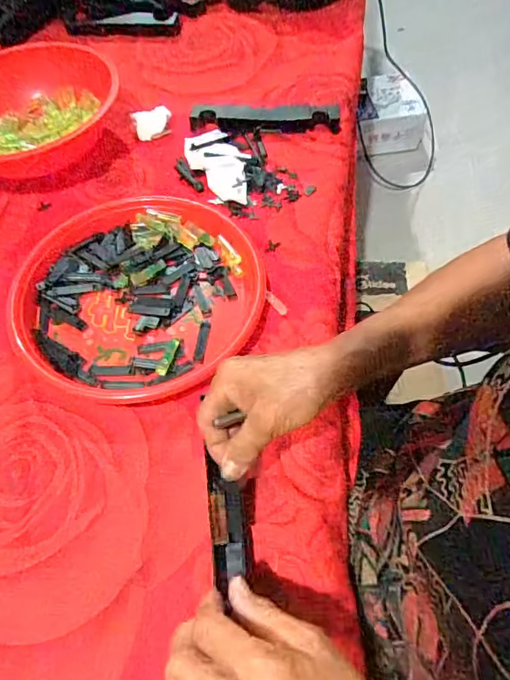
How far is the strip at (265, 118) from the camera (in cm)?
61.1
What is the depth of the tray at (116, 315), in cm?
49.3
